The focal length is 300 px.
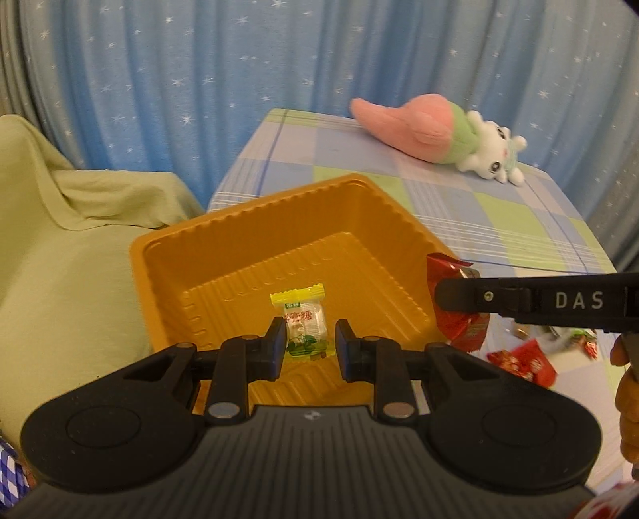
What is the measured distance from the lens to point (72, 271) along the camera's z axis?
652 millimetres

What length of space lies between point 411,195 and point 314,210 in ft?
0.650

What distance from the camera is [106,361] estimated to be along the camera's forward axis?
0.516m

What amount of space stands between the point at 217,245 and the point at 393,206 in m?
0.190

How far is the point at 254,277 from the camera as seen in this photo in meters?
0.309

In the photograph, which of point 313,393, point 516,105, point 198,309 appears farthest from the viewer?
point 516,105

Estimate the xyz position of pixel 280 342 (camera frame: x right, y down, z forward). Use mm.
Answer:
(-13, 37, 118)

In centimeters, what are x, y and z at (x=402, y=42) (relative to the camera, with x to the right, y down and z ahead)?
(23.0, -53.8, 59.6)

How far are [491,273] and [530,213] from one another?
0.252 metres

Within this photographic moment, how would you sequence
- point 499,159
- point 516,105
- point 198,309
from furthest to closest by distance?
point 516,105
point 499,159
point 198,309

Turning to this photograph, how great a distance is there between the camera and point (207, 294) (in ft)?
0.944

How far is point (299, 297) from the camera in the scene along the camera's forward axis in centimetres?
16.8

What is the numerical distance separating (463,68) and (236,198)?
0.593m

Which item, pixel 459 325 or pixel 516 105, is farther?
pixel 516 105

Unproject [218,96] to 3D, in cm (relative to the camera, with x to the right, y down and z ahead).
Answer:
(-24.8, -41.4, 68.7)

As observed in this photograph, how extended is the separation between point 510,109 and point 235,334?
87.8 centimetres

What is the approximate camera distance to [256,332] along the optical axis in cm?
26.6

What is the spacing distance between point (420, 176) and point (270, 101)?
43.6 cm

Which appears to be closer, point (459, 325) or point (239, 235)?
point (459, 325)

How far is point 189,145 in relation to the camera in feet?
2.534

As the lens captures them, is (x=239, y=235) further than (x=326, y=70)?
No

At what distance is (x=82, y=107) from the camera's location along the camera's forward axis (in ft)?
2.173

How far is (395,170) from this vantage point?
19.56 inches
